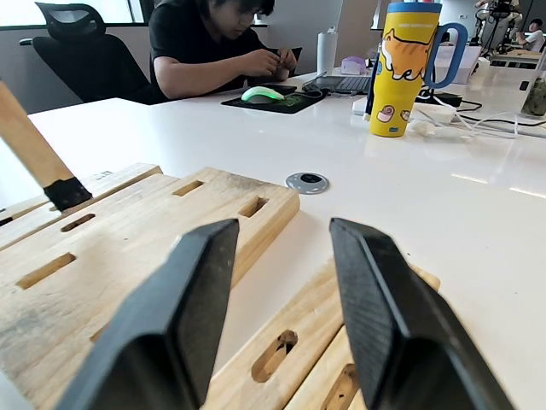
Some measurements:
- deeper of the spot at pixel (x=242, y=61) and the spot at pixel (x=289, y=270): The spot at pixel (x=242, y=61)
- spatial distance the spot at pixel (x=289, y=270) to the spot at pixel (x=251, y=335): 0.06 m
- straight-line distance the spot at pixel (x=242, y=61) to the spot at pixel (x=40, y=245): 0.83 m
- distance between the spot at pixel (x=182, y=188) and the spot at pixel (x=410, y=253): 0.24 m
